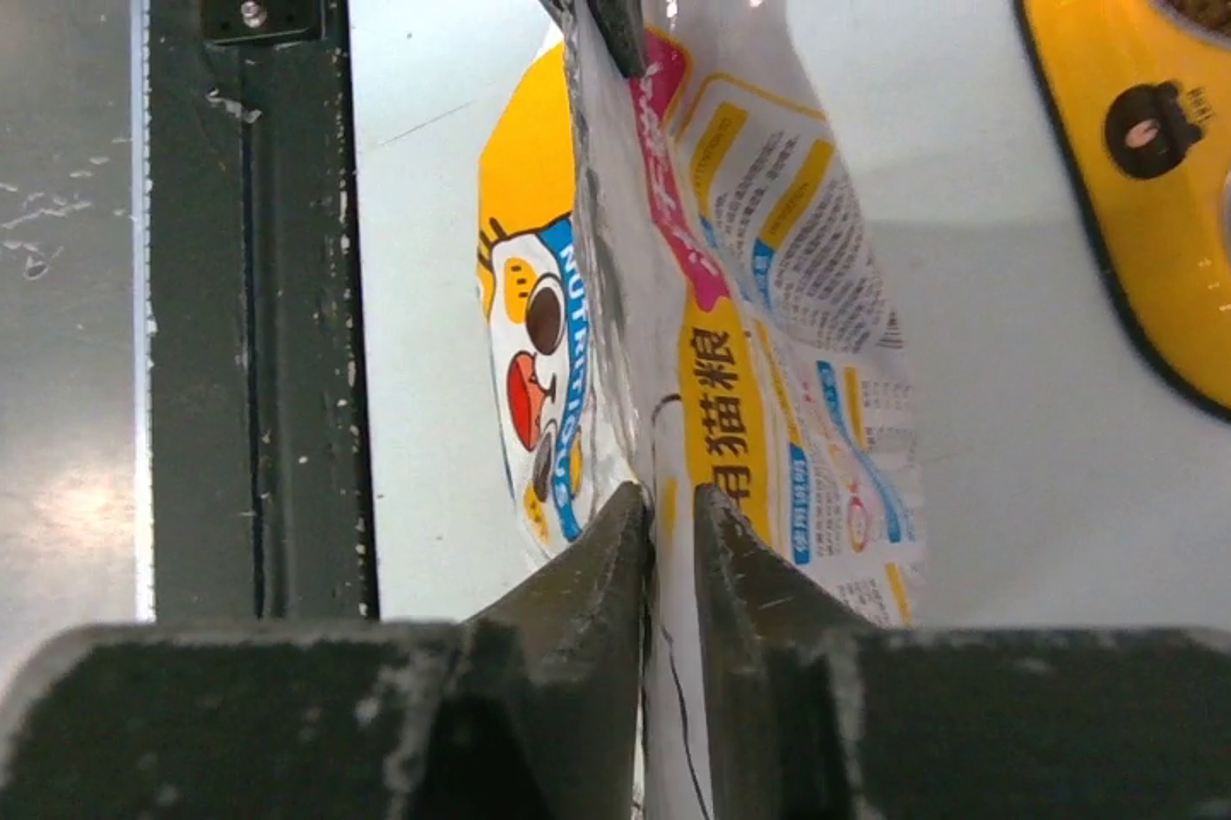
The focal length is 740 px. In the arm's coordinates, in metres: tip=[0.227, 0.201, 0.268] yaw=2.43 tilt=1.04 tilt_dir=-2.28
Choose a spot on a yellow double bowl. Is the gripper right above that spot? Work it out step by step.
Yellow double bowl: at (1156, 84)
Going straight down, the gripper lands at: (667, 499)
Error right in the picture ≈ 0.257 m
Error up in the picture ≈ 0.226 m
Picture right, in the arm's axes = (cos(yaw), sin(yaw)) = (cos(2.43), sin(2.43)) = (-0.757, 0.653)
Picture up, in the arm's axes = (-sin(yaw), cos(yaw)) = (-0.653, -0.757)
Move = error right · picture right + error up · picture up = 0.257 · (-0.757, 0.653) + 0.226 · (-0.653, -0.757) = (-0.342, -0.003) m
New position = tip + move = (0.227, 0.201) + (-0.342, -0.003) = (-0.115, 0.198) m
Length of the move = √((-0.342)² + (-0.003)²) = 0.342 m
Lined up (within 0.02 m)? 0.342 ≥ 0.02, so no
